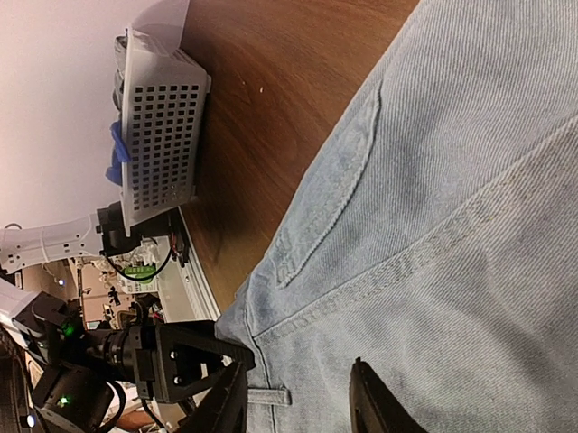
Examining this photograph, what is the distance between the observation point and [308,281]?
0.166m

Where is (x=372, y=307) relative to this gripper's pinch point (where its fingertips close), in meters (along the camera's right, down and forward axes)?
(0.036, -0.011, 0.044)

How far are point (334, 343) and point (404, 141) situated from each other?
114mm

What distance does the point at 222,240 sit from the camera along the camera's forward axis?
0.350m

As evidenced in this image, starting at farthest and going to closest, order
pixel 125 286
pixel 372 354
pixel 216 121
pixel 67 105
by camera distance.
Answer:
pixel 125 286
pixel 67 105
pixel 216 121
pixel 372 354

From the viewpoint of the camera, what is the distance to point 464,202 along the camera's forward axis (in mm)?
93

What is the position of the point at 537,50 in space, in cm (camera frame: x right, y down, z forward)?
(8.0, -5.4, 6.7)

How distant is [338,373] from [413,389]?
53 millimetres

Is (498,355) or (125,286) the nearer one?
(498,355)

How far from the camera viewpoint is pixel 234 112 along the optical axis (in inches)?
11.41

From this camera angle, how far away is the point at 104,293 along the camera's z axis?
11.739ft

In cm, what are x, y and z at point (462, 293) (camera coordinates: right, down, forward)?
(6.3, 2.9, 9.9)

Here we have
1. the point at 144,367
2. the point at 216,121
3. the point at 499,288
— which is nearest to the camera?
the point at 499,288

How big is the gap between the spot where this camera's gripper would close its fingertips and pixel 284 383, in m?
0.128

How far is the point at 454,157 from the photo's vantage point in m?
0.096

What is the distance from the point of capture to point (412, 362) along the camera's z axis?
0.120 metres

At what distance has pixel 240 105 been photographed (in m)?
0.277

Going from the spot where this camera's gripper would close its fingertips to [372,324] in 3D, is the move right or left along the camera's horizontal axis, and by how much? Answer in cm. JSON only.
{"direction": "right", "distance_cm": 3.7}

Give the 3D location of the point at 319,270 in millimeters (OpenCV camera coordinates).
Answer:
(13, 29, 158)

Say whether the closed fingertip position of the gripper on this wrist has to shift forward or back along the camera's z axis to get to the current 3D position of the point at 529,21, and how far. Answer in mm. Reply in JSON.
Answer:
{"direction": "back", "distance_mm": 26}

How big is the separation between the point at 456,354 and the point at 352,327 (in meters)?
0.058

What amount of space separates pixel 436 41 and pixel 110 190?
0.766 meters

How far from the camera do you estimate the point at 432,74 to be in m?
0.092

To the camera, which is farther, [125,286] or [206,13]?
[125,286]

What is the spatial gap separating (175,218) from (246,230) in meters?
0.277

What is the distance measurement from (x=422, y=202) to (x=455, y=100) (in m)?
0.040

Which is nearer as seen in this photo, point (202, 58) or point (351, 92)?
point (351, 92)
